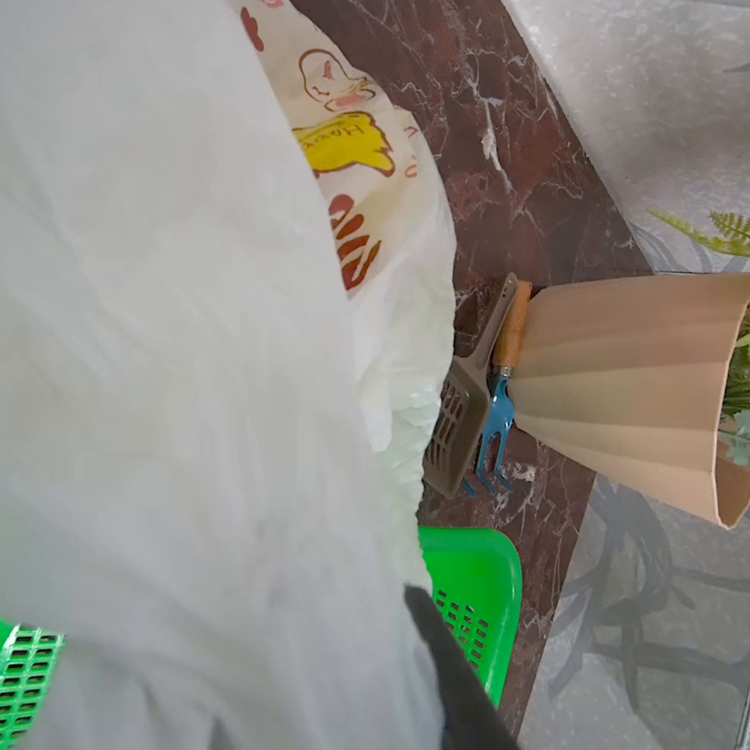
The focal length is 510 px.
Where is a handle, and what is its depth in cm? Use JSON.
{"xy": [510, 343], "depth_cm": 48.7}
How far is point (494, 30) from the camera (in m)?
0.445
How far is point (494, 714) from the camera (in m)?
0.065
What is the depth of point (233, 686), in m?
0.061
